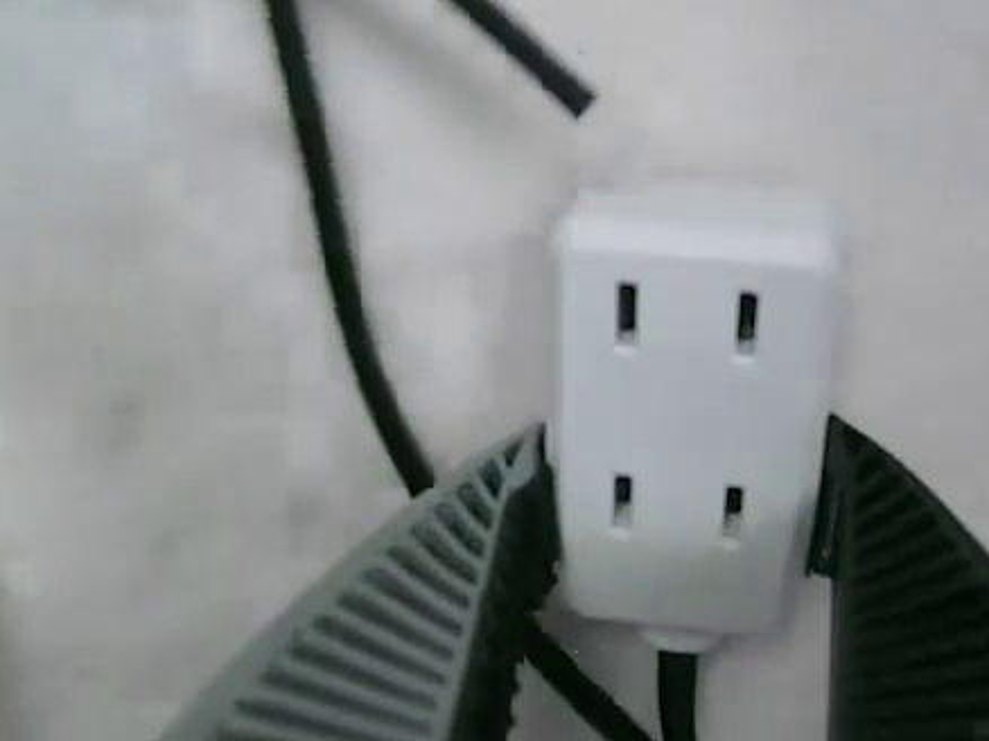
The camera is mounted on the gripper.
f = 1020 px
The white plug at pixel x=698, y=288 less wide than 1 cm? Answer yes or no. No
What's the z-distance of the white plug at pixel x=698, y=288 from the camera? 10.0 cm
